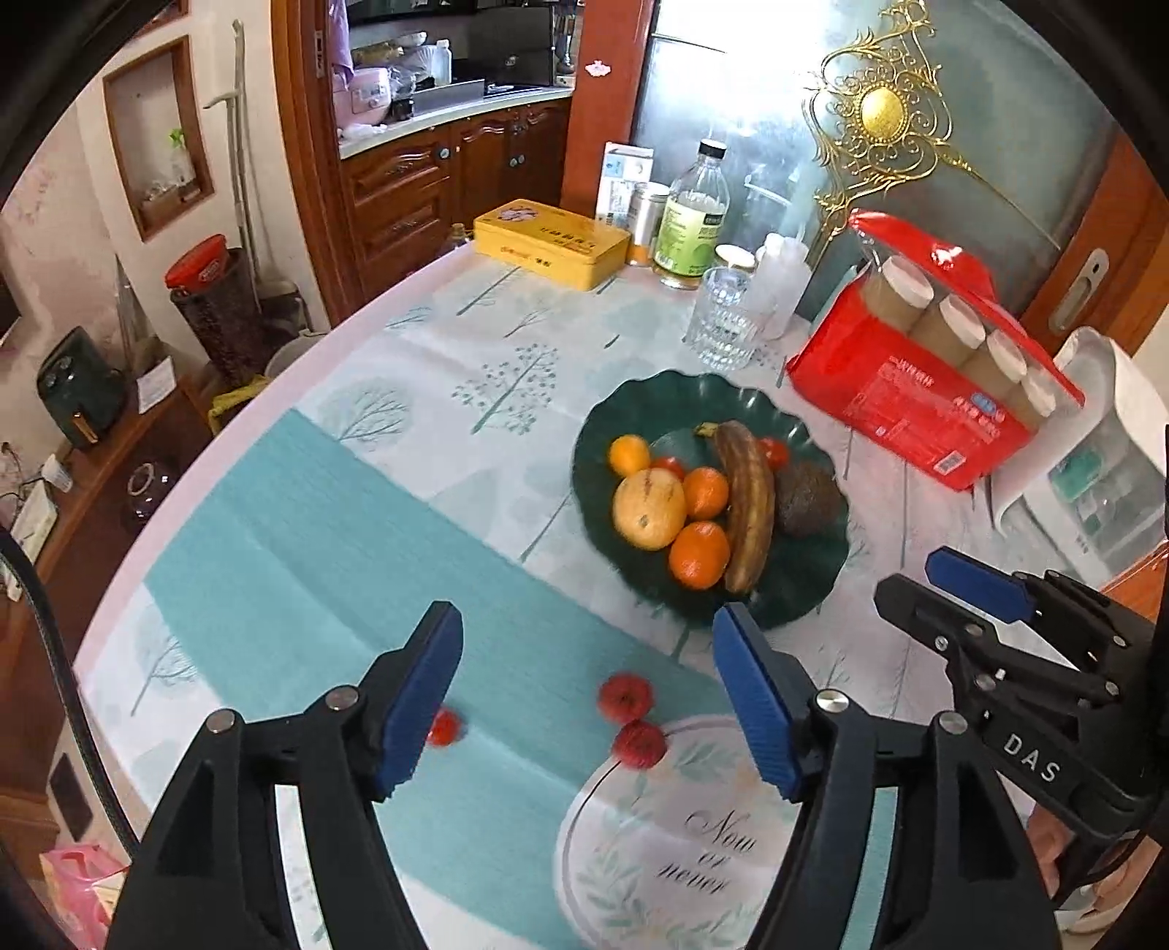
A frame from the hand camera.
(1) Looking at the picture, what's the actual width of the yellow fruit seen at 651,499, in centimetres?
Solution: 5.0cm
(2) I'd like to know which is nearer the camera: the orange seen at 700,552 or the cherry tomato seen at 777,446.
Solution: the orange
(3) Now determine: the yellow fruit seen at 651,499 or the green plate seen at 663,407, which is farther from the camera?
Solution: the green plate
